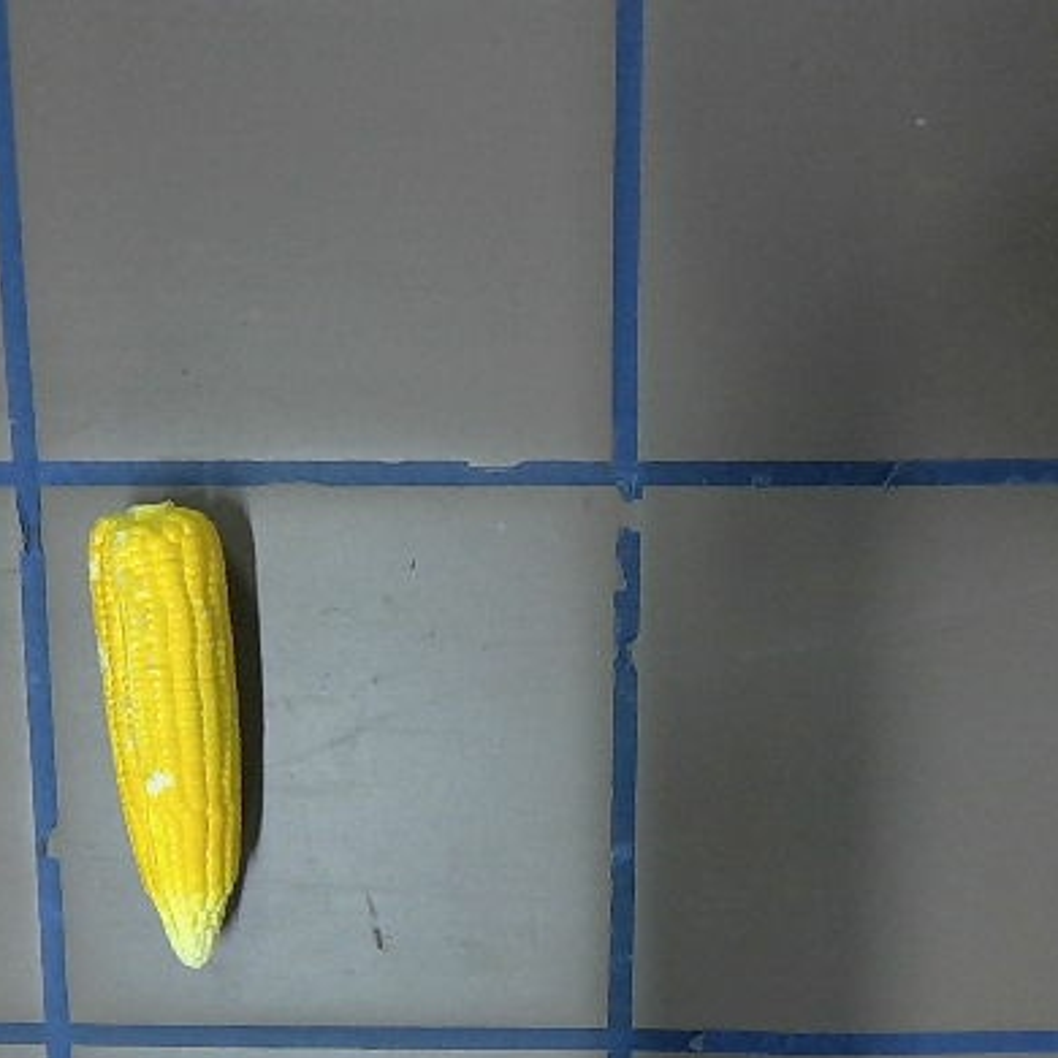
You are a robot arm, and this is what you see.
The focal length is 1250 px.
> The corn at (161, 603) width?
approx. 4.6 centimeters
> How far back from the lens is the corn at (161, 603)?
approx. 46.6 centimeters
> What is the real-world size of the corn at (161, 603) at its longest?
approx. 18.8 centimeters
